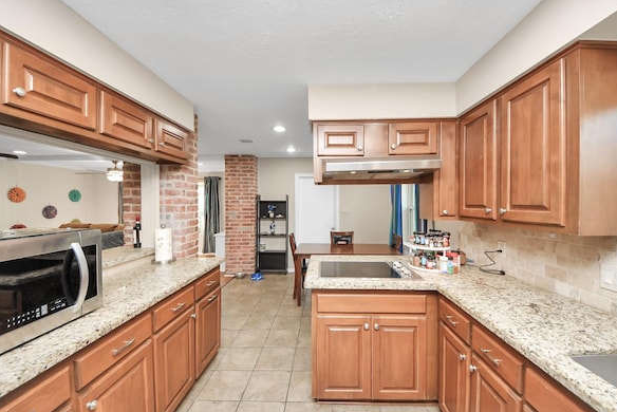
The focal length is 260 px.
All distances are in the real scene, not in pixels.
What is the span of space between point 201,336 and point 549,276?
2438 mm

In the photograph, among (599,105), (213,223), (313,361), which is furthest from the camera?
(213,223)

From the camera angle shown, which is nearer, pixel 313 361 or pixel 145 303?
pixel 145 303

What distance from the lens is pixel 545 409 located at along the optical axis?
89 centimetres

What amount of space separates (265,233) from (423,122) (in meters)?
3.93

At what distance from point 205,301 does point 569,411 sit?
2137mm

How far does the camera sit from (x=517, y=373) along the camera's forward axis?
102 cm

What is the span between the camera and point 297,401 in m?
1.89

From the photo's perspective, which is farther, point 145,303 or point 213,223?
point 213,223

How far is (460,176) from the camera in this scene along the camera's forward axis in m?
1.97

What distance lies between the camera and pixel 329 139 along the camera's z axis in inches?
82.4

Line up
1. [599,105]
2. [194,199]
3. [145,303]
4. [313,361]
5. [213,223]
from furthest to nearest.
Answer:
[213,223] > [194,199] > [313,361] > [145,303] > [599,105]

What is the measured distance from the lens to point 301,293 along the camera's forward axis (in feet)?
12.8

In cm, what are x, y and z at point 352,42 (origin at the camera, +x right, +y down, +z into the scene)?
(27, -98, 149)

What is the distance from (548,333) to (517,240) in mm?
889

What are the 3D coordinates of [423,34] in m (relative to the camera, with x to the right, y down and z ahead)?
(0.66, -0.98, 1.40)

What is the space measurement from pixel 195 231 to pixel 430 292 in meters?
2.25

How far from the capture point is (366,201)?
510 cm

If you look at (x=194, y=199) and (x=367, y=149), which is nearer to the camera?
(x=367, y=149)

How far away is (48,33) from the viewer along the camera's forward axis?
1207 mm

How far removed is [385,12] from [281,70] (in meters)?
0.81

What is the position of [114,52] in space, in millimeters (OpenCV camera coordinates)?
(-1158, -926, 1570)

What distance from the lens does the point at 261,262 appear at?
529 centimetres
